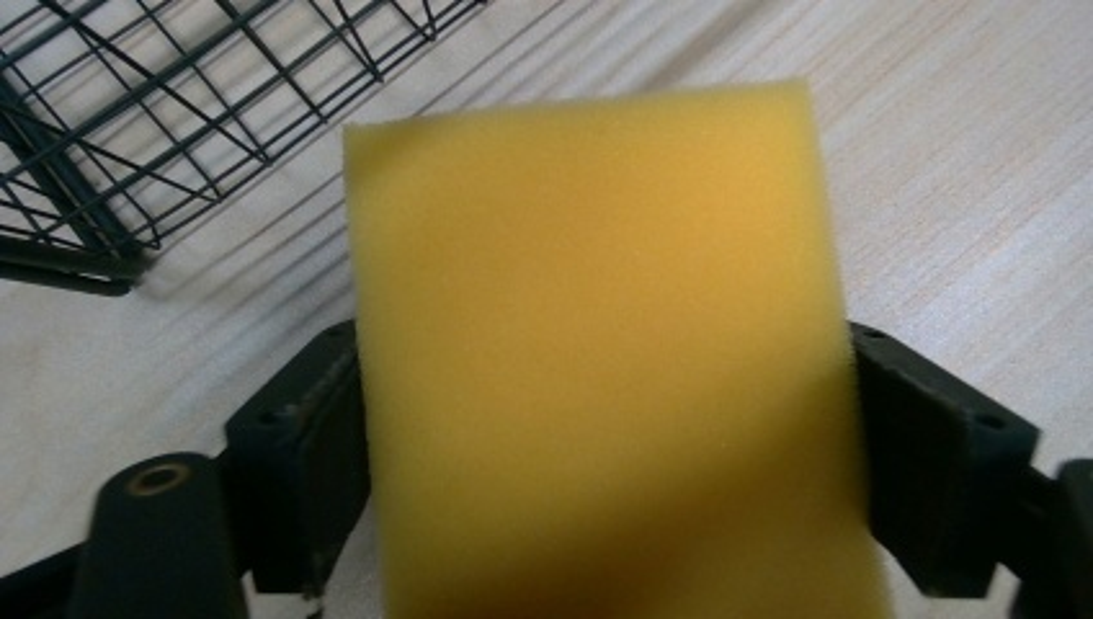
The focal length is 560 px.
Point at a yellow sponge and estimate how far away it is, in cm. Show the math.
Pixel: (604, 349)
Edges: (367, 392), (847, 348)
Apparent size = √((847 - 367)² + (392 - 348)²) = 482 px
Actual size ≈ 6.7 cm
Depth = focal length × actual size / apparent size = 560 × 6.7 / 482 = 7.8 cm
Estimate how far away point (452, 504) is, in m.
0.073
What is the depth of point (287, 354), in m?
0.108
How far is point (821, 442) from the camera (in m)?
0.076
